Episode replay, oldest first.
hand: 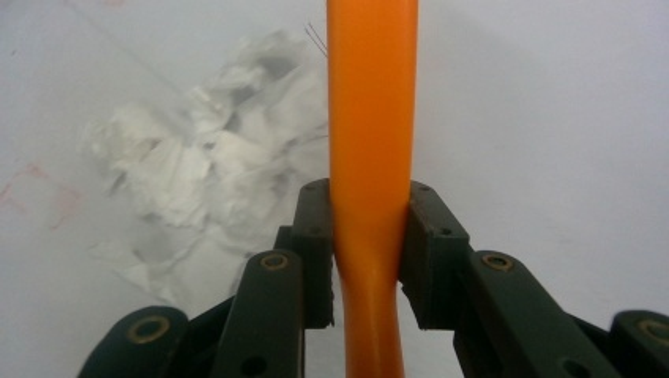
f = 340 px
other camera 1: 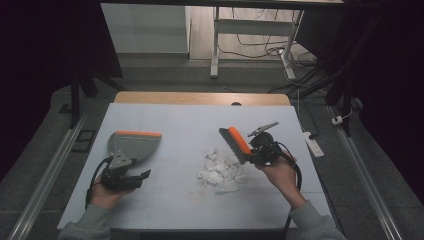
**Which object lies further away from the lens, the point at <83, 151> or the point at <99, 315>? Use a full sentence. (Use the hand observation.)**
Between the point at <99, 315> and the point at <83, 151>, the one that lies farther from the camera is the point at <83, 151>.

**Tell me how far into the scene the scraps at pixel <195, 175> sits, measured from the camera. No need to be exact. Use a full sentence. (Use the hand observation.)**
The depth at the scraps at pixel <195, 175> is 20 centimeters.

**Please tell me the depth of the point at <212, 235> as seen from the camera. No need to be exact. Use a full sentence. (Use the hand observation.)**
The point at <212, 235> is at a depth of 19 centimeters.

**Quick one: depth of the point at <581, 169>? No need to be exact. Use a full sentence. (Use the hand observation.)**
The photo places the point at <581, 169> at a depth of 20 centimeters.

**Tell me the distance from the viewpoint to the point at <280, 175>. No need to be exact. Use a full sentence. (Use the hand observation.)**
The point at <280, 175> is at a depth of 20 centimeters.

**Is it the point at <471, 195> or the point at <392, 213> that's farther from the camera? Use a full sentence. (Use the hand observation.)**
As for the point at <471, 195> and the point at <392, 213>, the farther away is the point at <471, 195>.

